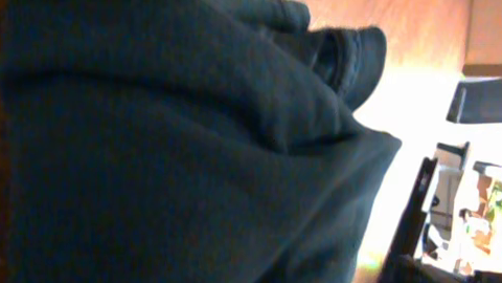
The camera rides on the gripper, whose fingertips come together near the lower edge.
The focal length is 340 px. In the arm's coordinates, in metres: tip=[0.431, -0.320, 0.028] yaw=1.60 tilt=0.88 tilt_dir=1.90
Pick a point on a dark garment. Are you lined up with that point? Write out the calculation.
Dark garment: at (200, 164)
Where the gripper would land, going straight down: (144, 232)
Error right in the picture: about -0.014 m (as if seen from straight overhead; perspective puts the point's pixel right of the landing spot)
Error up in the picture: about 0.035 m
Picture right, in the arm's axes = (cos(yaw), sin(yaw)) = (cos(1.60), sin(1.60)) = (-0.029, 1.000)
Picture up, in the arm's axes = (-sin(yaw), cos(yaw)) = (-1.000, -0.029)
Move = error right * picture right + error up * picture up = -0.014 * (-0.029, 1.000) + 0.035 * (-1.000, -0.029) = (-0.035, -0.015) m
Target = tip + move = (0.431, -0.320) + (-0.035, -0.015) = (0.396, -0.335) m
Distance to move = sqrt((-0.035)^2 + (-0.015)^2) = 0.038 m
Lined up (within 0.02 m)? 0.038 >= 0.02, so no
